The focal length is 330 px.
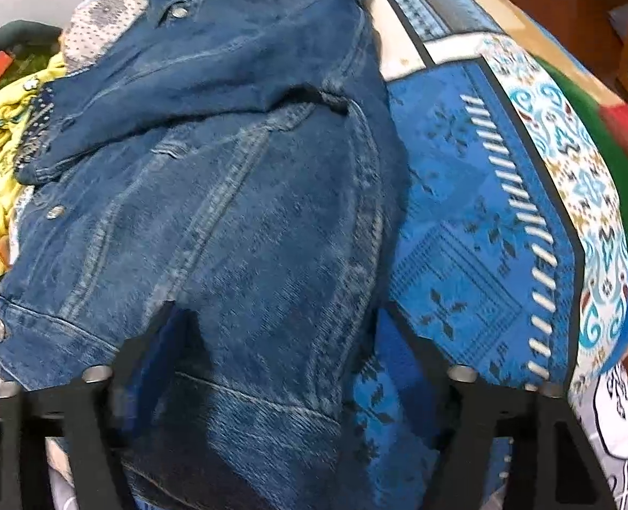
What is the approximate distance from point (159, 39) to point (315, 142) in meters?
0.307

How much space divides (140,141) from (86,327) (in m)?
0.167

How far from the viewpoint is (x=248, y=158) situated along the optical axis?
0.159 metres

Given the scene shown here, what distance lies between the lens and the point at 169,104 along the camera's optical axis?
0.768 ft

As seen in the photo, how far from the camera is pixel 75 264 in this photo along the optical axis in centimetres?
14.4

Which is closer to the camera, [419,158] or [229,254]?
[229,254]

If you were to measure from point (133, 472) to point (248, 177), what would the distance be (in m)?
0.137

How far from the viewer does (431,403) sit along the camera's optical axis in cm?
7.1

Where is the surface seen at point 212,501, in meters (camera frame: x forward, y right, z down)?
(0.084, -0.030, 0.084)

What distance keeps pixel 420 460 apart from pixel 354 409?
34 mm

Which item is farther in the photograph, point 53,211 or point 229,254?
point 53,211

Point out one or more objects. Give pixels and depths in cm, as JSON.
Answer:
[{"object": "blanket", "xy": [473, 215], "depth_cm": 14.1}]

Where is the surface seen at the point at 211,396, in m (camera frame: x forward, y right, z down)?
(0.103, -0.034, 0.050)

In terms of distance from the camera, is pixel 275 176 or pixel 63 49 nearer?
pixel 275 176

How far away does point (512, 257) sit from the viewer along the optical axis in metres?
0.128

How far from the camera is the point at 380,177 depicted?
0.143 metres

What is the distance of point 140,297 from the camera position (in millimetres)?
130

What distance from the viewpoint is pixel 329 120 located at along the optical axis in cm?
16.9
